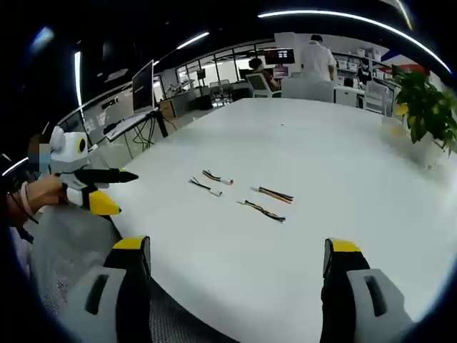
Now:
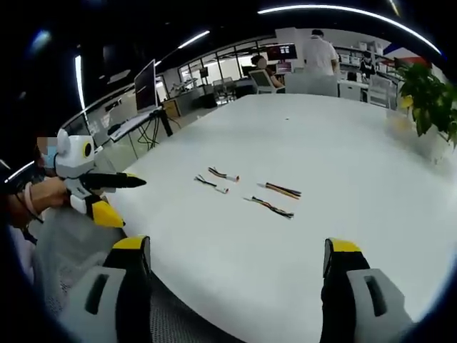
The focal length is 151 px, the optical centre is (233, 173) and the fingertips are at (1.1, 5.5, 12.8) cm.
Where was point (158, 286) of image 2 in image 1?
[154, 287]
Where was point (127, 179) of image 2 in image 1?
[120, 173]
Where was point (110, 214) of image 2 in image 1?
[107, 202]
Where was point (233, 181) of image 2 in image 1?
[227, 184]
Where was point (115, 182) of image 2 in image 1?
[108, 177]
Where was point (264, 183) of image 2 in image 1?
[257, 187]
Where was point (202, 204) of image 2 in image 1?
[196, 207]
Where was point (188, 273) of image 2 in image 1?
[182, 274]
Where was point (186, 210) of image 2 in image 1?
[180, 212]
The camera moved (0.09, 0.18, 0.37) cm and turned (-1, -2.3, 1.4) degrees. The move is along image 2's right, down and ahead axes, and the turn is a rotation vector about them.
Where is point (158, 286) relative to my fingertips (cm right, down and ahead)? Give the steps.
In image 1: (154, 287)
Lens distortion: too large to triangulate
Depth ≈ 15.2 cm
Right of the camera ≈ -10.9 cm
Down from the camera ≈ 16.3 cm
Offset = (right, down, depth) − fingertips = (-10.9, 16.3, 15.2) − (1.1, 5.5, 12.8) = (-12.0, 10.8, 2.4) cm
Would closing now pinch that exact spot? no
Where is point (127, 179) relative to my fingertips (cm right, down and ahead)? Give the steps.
In image 1: (120, 173)
Lens distortion: too large to triangulate
Depth ≈ 21.9 cm
Right of the camera ≈ -18.9 cm
Down from the camera ≈ 0.9 cm
Offset = (right, down, depth) − fingertips = (-18.9, 0.9, 21.9) − (1.1, 5.5, 12.8) = (-20.0, -4.6, 9.1) cm
Would closing now pinch that exact spot? no
